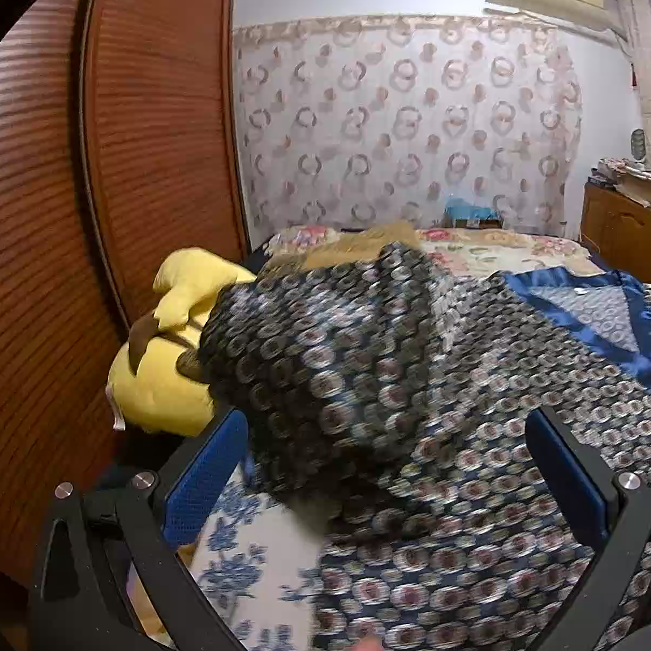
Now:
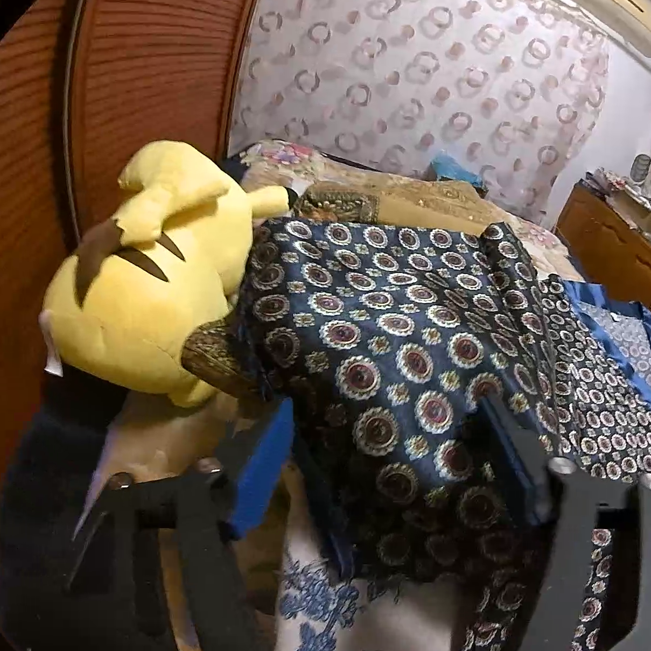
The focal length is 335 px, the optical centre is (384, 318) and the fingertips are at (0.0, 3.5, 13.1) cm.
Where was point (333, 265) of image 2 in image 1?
[255, 305]
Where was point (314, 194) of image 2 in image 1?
[269, 264]
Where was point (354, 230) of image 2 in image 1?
[277, 280]
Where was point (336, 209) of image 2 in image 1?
[280, 271]
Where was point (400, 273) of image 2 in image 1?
[301, 299]
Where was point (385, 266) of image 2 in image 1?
[292, 297]
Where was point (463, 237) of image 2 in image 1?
[360, 263]
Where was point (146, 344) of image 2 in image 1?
[185, 396]
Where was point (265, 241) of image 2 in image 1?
[219, 303]
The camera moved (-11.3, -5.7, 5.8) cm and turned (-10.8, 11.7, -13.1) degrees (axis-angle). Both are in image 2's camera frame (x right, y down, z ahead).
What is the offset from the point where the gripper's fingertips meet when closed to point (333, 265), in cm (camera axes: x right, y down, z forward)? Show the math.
Same point in image 1: (255, 305)
Lens distortion: too large to triangulate
Depth ≈ 13.9 cm
Right of the camera = (x − centre x) × depth / focal length = (333 − 384) × 13.9 / 335 = -2.1 cm
Down from the camera = (y − centre y) × depth / focal length = (265 − 318) × 13.9 / 335 = -2.2 cm
Offset = (right, down, depth) − fingertips = (-2.1, -2.2, 13.9) − (0.0, 3.5, 13.1) = (-2.1, -5.7, 0.8) cm
If I closed now, would that point be between the fingertips? no
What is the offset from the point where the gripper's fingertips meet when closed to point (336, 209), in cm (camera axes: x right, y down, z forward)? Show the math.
Same point in image 1: (280, 271)
Lens distortion: small
Without the rotation = (280, 271) rotated by (10.8, -11.7, 13.1) degrees = (214, 162)
Disparity in x = 214 − 336 = -122 px
Pixels from centre = 214 − 384 = -170 px
Depth = (focal length × move right − pixels from centre × move ahead) / disparity = (335 × (-11.3) − (-170) × 5.8) / (-122) = (-3785.5 − (-986)) / (-122) = -2799.5 / (-122) = 22.9 cm
Right of the camera ≈ -3.4 cm
Down from the camera ≈ -7.9 cm
Offset = (right, down, depth) − fingertips = (-3.4, -7.9, 22.9) − (0.0, 3.5, 13.1) = (-3.4, -11.4, 9.8) cm
If I closed now, would that point be between the fingertips? no
